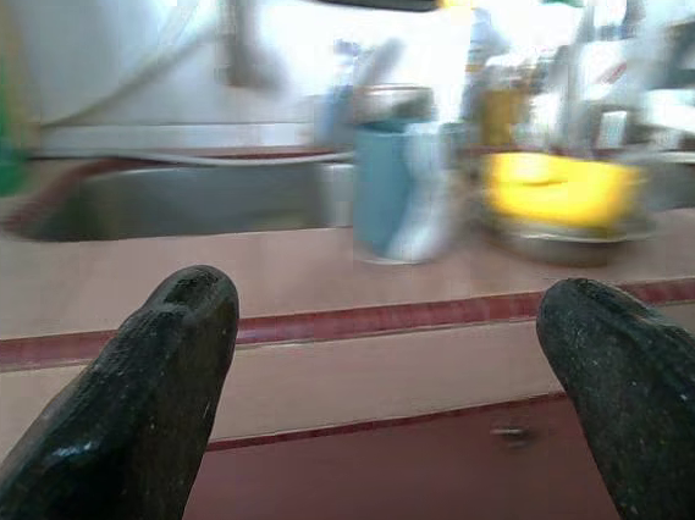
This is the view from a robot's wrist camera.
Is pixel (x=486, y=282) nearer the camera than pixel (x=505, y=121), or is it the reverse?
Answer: Going with pixel (x=486, y=282).
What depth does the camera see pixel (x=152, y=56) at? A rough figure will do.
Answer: 70cm, roughly.
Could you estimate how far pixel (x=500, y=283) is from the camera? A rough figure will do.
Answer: Depth: 33cm.
